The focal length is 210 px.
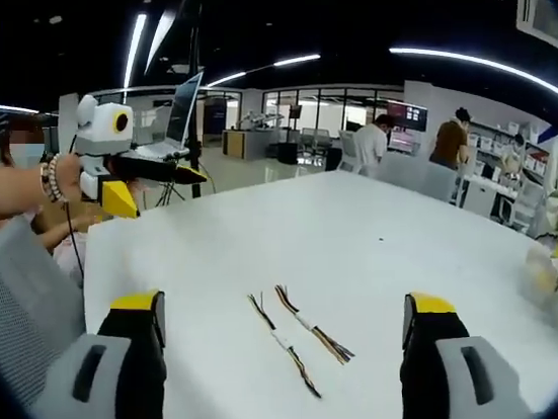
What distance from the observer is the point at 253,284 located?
1.064 ft

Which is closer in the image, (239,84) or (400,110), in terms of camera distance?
(400,110)

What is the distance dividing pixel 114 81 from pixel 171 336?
6785 millimetres

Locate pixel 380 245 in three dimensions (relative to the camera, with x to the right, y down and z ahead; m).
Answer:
(0.231, 0.084, 0.449)

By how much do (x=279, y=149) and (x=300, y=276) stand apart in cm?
509.7

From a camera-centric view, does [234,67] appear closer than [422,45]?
No

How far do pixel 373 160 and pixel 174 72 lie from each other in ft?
17.957

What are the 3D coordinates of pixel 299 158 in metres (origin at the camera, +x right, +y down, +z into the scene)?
(0.521, -1.312, 5.391)

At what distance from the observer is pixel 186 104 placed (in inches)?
22.99

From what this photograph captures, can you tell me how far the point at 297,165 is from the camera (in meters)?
4.982

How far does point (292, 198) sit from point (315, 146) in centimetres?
496.0

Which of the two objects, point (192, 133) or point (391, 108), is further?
point (391, 108)

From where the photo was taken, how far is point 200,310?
26.2cm

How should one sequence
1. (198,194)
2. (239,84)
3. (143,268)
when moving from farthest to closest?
(239,84) → (198,194) → (143,268)

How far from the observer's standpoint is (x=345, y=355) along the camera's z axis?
0.205 meters

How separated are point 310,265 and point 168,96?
6.492 metres

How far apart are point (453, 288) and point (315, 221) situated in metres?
0.375

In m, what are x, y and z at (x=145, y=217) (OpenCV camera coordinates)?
(-0.364, 0.023, 0.504)

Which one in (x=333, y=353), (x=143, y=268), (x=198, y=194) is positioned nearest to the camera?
(x=333, y=353)

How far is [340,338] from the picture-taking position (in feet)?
0.758

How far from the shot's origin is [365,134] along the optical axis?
6.891 ft

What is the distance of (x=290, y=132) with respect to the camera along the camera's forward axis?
18.188ft

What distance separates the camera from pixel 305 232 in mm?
493
